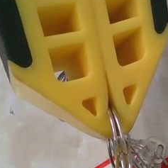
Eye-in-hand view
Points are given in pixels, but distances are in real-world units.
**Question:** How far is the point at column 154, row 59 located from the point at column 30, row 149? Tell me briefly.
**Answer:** They're about 204 mm apart.

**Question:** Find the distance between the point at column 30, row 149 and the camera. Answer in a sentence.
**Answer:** The camera is 267 mm from the point at column 30, row 149.

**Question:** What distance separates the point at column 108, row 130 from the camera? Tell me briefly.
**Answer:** Its depth is about 86 mm.

